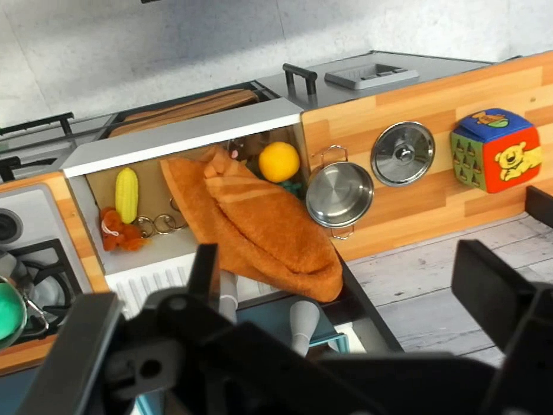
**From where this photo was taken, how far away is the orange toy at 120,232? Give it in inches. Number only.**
25

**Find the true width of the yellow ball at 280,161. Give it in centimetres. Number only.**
6

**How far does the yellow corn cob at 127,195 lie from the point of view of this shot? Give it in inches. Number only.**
24

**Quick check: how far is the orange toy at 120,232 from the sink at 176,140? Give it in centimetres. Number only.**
16

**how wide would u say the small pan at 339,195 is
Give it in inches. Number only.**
4

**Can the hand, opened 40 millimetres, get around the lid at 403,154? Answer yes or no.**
no

